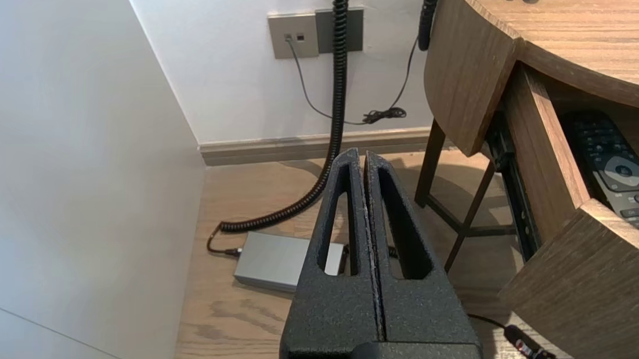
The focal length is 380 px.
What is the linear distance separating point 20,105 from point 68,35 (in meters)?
0.124

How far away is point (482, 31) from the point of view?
0.309m

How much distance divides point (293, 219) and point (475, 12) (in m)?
0.591

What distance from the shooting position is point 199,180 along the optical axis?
869 mm

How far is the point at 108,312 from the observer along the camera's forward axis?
49.8 cm

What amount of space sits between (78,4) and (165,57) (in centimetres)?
21.8

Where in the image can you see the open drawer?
(598, 286)

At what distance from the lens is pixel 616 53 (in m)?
0.273

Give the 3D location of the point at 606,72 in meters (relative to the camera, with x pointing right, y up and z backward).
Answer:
(0.205, 0.076, -0.260)

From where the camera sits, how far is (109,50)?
53.8 centimetres

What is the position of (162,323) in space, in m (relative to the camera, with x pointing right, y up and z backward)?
(-0.265, -0.243, -0.643)

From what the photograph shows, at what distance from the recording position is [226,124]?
2.751ft

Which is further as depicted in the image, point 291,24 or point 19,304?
point 291,24

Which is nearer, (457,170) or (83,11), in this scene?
(83,11)

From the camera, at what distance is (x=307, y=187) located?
87.6cm

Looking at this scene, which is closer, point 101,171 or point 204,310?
point 101,171

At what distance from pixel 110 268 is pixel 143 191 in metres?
0.143

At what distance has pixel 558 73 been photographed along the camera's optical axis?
0.922ft
